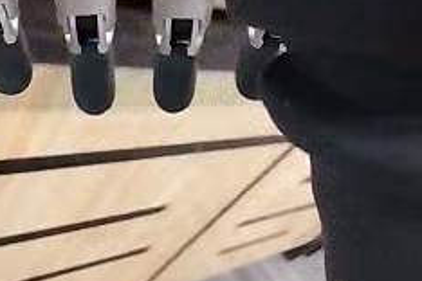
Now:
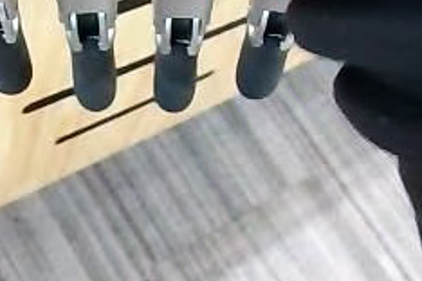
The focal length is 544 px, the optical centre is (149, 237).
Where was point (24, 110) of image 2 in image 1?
out of view
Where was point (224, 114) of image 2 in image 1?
out of view
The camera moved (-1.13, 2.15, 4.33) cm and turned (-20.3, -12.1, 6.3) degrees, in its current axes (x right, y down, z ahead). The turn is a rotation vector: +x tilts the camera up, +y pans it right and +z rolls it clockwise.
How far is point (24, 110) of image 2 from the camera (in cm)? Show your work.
Match in image 1: out of view, so can't triangulate
Estimated depth ≈ 46.8 cm
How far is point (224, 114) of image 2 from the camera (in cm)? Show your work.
Match in image 1: out of view, so can't triangulate
Estimated depth ≈ 83.2 cm
